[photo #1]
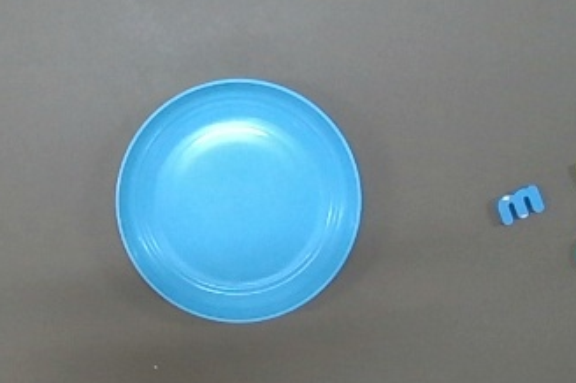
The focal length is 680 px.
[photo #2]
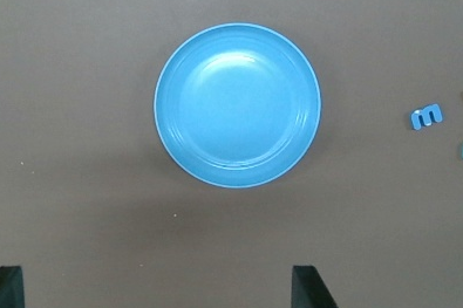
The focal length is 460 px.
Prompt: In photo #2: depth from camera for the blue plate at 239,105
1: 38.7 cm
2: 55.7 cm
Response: 2

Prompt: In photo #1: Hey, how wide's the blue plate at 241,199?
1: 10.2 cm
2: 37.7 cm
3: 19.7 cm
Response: 3

